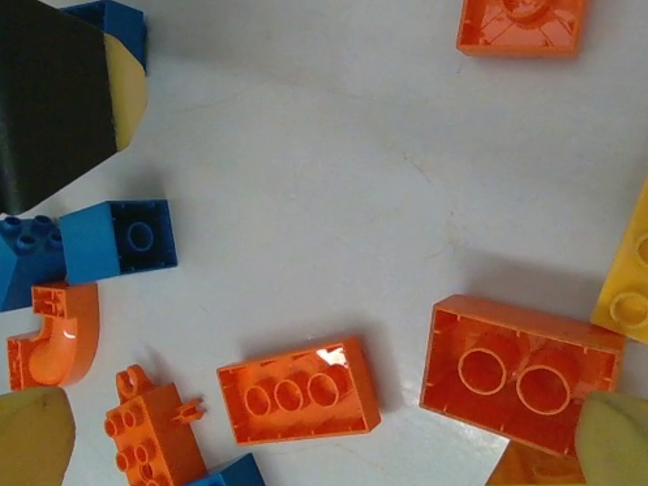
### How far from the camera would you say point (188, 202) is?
22.8 centimeters.

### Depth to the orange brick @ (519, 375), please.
13.7 centimeters.

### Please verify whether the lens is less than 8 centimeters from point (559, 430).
No.

